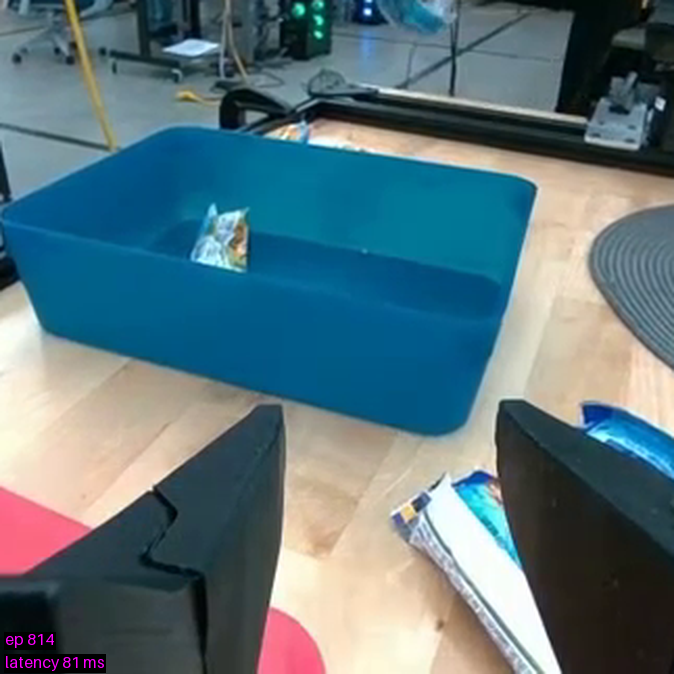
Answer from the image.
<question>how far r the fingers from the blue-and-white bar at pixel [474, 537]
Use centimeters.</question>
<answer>14.2</answer>
